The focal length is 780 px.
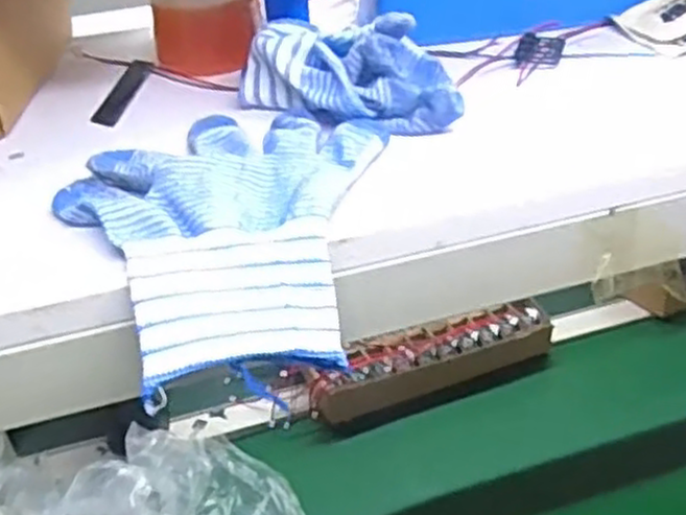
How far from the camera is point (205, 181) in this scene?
1.103 feet

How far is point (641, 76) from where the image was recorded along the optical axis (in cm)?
44.5

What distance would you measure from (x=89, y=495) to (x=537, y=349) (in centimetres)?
54.0

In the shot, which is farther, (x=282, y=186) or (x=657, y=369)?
(x=657, y=369)

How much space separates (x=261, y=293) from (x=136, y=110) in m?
0.199

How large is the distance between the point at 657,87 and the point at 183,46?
27.9 cm

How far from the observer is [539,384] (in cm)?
97.2

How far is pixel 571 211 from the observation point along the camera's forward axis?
0.350 metres

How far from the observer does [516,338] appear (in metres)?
0.946

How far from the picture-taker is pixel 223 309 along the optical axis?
11.71 inches

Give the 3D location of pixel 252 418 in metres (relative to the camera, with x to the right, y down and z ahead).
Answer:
(-0.107, 0.190, 0.922)

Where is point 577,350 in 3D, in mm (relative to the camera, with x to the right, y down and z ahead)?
(298, 118, 983)

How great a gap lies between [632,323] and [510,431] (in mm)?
221

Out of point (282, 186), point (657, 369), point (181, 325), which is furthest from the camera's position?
point (657, 369)

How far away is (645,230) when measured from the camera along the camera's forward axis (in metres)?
0.364

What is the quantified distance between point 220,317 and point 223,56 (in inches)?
9.51

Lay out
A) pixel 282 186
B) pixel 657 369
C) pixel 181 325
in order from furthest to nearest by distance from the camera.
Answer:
pixel 657 369, pixel 282 186, pixel 181 325

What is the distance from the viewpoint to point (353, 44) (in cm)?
39.9

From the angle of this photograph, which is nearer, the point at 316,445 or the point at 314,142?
the point at 314,142

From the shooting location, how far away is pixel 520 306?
97.1 centimetres

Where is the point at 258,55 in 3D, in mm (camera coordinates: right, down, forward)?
(-47, -111, 433)

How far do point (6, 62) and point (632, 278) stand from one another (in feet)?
1.144

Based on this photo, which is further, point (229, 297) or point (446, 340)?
point (446, 340)
